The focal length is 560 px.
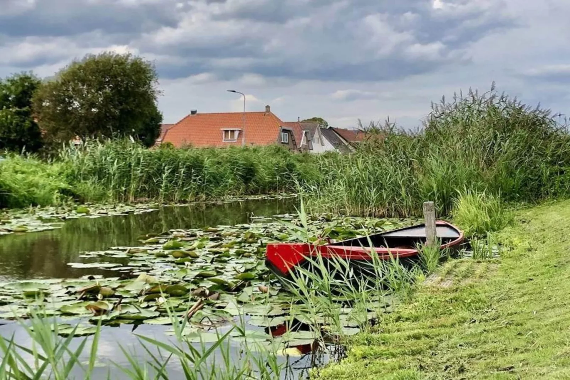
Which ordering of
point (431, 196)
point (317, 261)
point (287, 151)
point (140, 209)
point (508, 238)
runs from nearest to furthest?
point (317, 261)
point (508, 238)
point (431, 196)
point (140, 209)
point (287, 151)

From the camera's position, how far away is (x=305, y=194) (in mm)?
13617

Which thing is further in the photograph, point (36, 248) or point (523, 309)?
point (36, 248)

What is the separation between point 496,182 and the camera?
1230 cm

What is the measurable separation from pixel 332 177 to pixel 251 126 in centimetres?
3690

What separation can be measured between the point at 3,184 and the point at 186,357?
39.9 ft

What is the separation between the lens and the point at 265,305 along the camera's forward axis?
5207mm

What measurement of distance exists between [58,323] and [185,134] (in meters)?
46.7

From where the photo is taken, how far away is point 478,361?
3432mm

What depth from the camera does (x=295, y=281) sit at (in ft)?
16.5

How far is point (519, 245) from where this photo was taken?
7379 millimetres

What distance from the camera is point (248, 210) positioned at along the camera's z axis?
1527 centimetres

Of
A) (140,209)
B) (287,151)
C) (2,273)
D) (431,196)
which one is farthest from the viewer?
(287,151)

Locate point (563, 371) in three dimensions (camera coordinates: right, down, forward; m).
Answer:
(1.44, 0.94, 2.88)

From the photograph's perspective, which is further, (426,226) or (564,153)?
(564,153)

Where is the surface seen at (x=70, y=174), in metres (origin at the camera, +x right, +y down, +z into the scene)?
(-6.07, -0.43, 15.76)

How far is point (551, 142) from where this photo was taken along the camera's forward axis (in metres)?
13.4

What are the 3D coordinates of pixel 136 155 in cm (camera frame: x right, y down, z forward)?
(-437, -102, 1638)

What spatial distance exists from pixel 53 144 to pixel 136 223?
2180cm

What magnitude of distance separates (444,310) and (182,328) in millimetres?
2675

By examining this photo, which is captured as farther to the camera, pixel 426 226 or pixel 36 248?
pixel 36 248

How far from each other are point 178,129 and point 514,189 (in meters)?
41.8

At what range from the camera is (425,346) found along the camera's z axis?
13.0 ft
